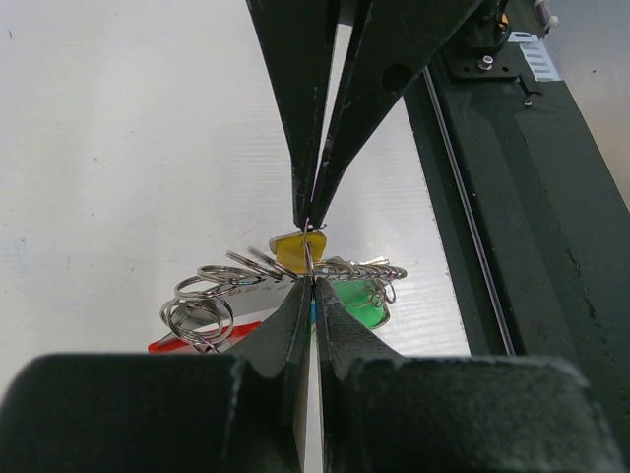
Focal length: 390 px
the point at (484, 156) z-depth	329 millimetres
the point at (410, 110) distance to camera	349 millimetres
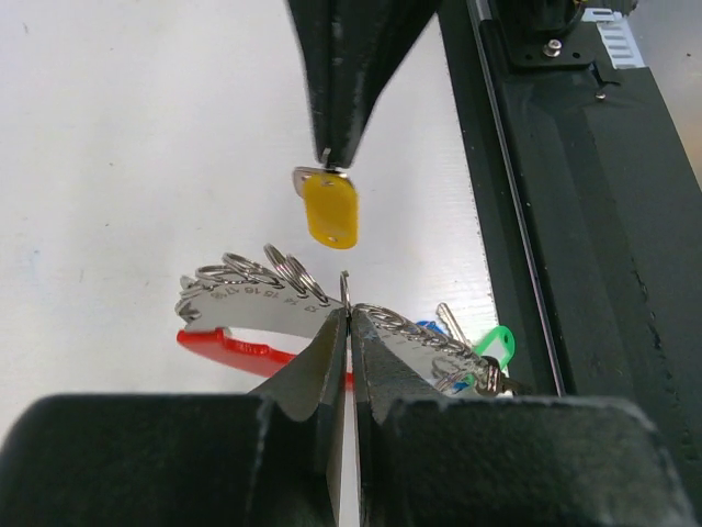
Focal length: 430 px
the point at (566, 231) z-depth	297 millimetres
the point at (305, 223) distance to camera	295 millimetres
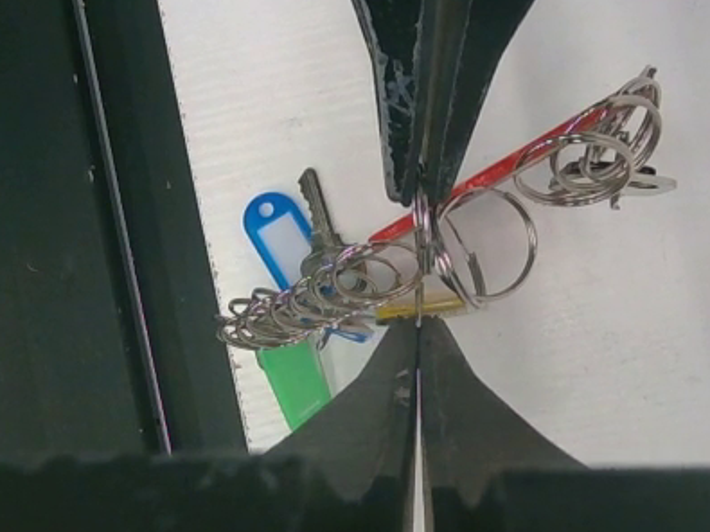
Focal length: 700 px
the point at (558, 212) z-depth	264 millimetres
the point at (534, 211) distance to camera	265 millimetres
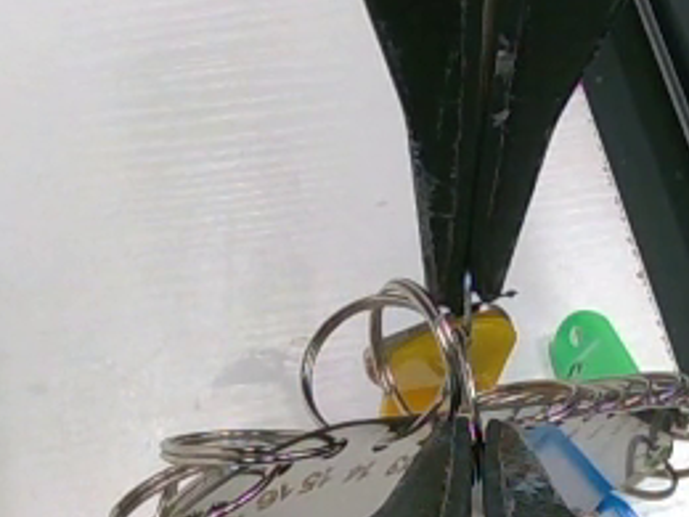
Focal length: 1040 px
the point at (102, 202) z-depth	309 millimetres
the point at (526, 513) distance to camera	105 millimetres
